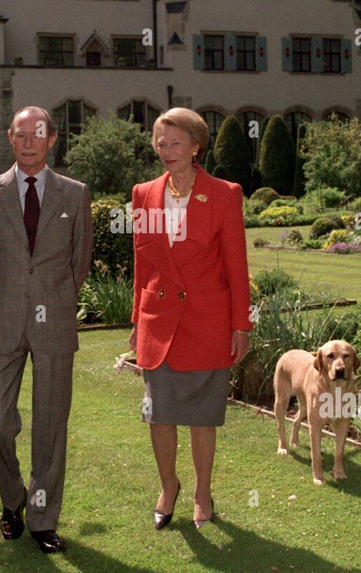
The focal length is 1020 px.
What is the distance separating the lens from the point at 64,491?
244 inches

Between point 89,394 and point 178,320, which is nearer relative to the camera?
point 178,320

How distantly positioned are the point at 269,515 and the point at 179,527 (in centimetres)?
54

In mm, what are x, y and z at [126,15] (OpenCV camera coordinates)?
(-2257, -11381, 42339)

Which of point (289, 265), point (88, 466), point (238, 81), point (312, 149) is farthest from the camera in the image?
point (238, 81)

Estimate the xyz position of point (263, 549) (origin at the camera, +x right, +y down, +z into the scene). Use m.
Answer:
(0.42, 1.34, 5.22)

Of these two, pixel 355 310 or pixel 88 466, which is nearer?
pixel 88 466

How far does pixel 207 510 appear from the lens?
5579mm

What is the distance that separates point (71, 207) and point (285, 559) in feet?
6.73

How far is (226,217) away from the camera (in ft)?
17.1

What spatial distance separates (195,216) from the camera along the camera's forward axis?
5211mm

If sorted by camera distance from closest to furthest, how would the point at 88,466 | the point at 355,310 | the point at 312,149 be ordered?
the point at 88,466 < the point at 355,310 < the point at 312,149

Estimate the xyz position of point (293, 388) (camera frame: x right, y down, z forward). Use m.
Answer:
(0.73, 0.66, 6.59)

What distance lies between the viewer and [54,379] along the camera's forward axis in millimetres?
5066

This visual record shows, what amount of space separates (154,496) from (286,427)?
5.48 ft

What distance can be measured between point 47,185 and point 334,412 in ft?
7.24

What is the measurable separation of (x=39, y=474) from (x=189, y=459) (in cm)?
192

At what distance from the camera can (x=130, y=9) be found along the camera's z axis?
42.4m

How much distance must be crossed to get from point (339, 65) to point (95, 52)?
416 inches

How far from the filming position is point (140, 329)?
5400 millimetres

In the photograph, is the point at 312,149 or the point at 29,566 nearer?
the point at 29,566

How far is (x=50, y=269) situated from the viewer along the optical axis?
508 cm

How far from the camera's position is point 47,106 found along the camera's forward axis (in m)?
39.2
